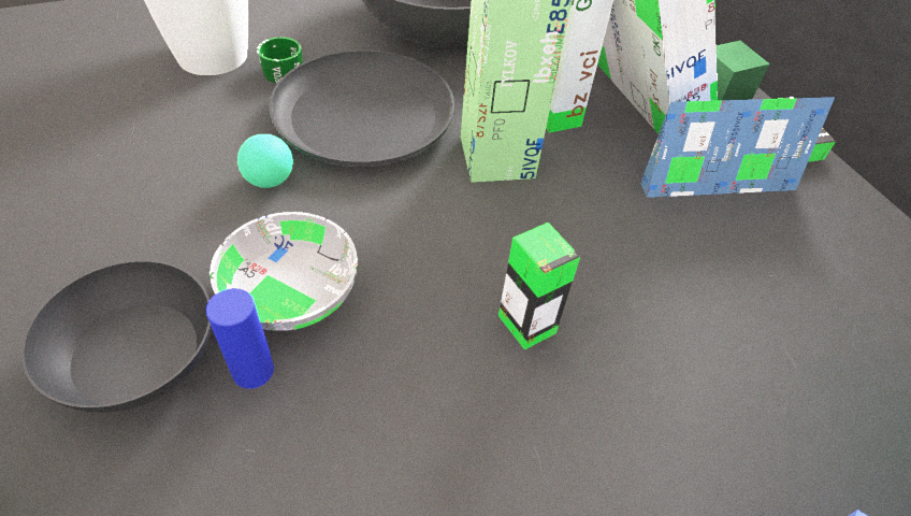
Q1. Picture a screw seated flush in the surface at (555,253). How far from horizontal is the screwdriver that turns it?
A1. Approx. 90°.

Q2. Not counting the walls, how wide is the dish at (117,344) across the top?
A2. Approx. 9.8 cm.

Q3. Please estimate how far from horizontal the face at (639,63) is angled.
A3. Approx. 65°.

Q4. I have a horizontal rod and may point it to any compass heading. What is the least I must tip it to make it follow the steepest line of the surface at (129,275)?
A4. Approx. 69°.

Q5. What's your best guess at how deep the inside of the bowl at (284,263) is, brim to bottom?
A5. Approx. 2.2 cm.

